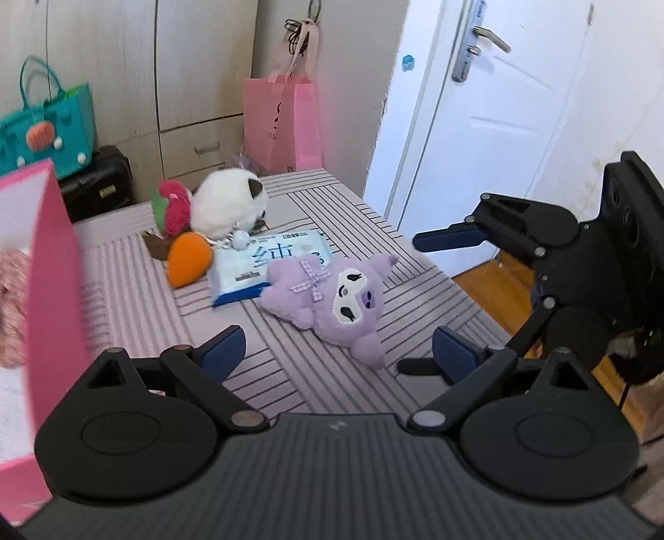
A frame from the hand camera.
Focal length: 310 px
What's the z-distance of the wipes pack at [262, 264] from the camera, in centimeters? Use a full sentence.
Relative to the camera, the wipes pack at [262, 264] sits at a depth of 27.8 cm.
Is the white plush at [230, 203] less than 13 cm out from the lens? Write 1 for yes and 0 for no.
0
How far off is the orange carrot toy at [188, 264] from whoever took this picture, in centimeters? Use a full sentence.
Seen from the camera, the orange carrot toy at [188, 264] lies at a depth of 25.7 cm.
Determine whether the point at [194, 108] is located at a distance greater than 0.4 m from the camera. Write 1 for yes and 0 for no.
1
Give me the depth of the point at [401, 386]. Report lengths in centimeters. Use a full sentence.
The distance from the camera to the point at [401, 386] is 23.0 cm.
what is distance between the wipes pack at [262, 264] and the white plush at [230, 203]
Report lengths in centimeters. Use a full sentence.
The segment joining the wipes pack at [262, 264] and the white plush at [230, 203] has a length of 6.6 cm.
